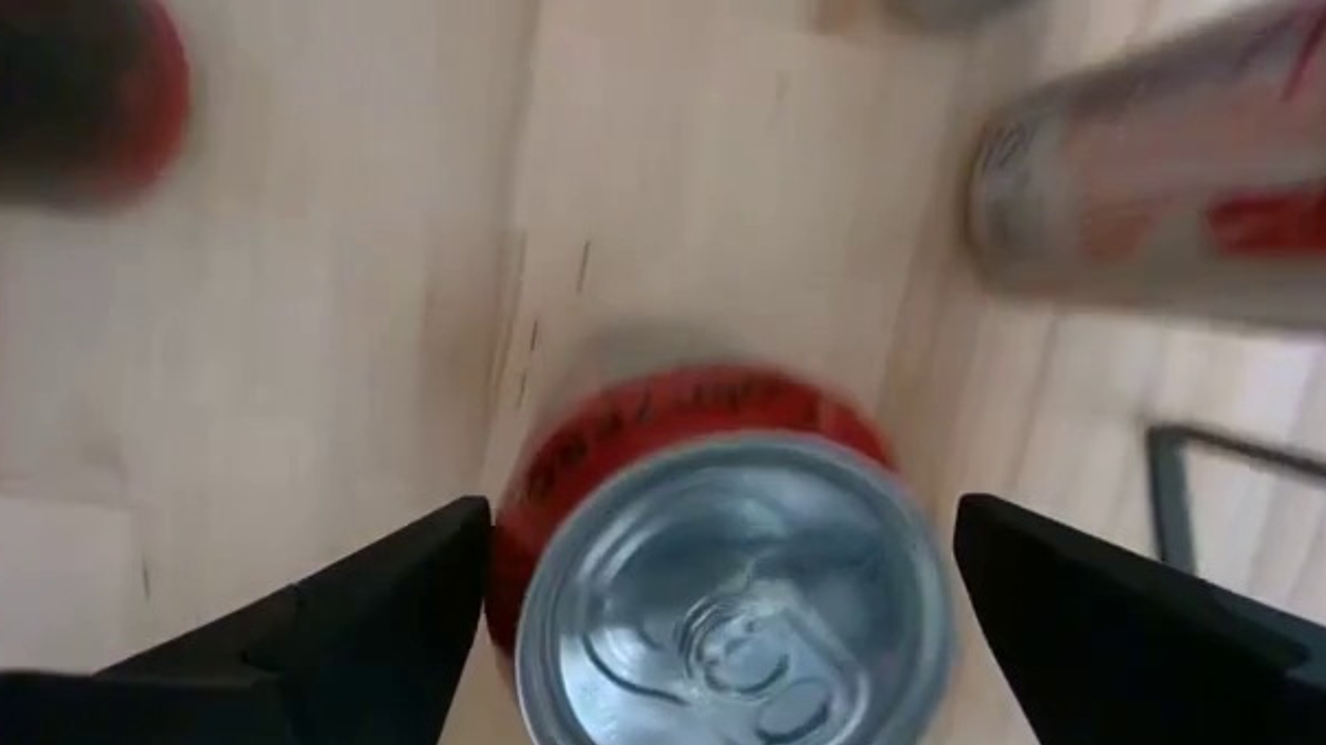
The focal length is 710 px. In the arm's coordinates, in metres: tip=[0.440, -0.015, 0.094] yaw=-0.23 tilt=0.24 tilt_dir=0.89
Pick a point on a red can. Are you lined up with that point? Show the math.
Red can: pixel (715, 592)
Spot straight below the gripper: (732, 519)
Error right in the image: about -0.007 m
Error up in the image: about -0.001 m
Image right, in the arm's axes = (cos(yaw), sin(yaw)) = (cos(-0.23), sin(-0.23)) = (0.974, -0.228)
Image up, in the arm's axes = (-sin(yaw), cos(yaw)) = (0.228, 0.974)
Move = error right * image right + error up * image up = -0.007 * (0.974, -0.228) + (-0.001) * (0.228, 0.974) = (-0.007, 0.001) m
Goal = tip + move = (0.440, -0.015) + (-0.007, 0.001) = (0.433, -0.014) m
Length of the move = sqrt((-0.007)^2 + 0.001^2) = 0.007 m
Lined up (within 0.02 m)? 0.007 < 0.02, so yes
